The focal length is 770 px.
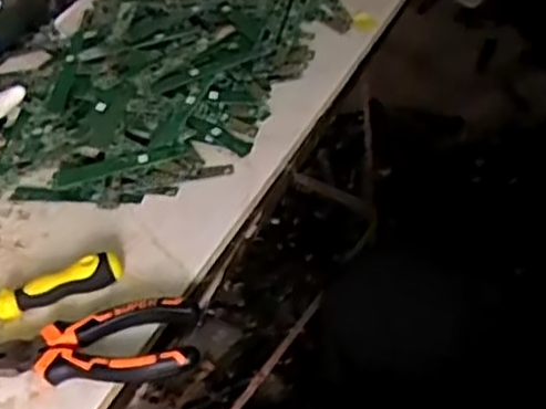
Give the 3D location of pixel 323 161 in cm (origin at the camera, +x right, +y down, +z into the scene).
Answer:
(7.1, -5.9, 107.7)

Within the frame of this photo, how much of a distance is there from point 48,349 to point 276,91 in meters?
0.27

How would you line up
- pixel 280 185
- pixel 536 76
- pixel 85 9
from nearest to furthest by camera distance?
pixel 280 185 < pixel 85 9 < pixel 536 76

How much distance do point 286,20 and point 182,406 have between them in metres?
0.49

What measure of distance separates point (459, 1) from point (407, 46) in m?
0.11

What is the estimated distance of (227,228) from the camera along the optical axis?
1.731 ft

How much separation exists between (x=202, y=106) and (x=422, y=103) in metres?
0.63

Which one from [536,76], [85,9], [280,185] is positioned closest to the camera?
[280,185]

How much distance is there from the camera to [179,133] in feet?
1.89

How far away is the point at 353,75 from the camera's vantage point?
0.64 meters

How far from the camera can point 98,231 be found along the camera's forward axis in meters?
0.53

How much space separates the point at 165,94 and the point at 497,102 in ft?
2.12

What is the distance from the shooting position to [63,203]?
1.821ft

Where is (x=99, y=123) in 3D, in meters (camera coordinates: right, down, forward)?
(-0.128, -0.060, 0.586)

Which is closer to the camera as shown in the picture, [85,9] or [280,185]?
[280,185]

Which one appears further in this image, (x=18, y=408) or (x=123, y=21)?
(x=123, y=21)

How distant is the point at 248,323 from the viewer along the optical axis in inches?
38.08

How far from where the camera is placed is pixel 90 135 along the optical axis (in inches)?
23.00

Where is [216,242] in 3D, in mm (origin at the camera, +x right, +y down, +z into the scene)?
(-37, 25, 517)

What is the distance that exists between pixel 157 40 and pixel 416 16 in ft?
2.36

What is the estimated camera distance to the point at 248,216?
0.54m

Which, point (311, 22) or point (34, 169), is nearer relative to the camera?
point (34, 169)

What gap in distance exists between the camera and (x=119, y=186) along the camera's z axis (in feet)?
1.83
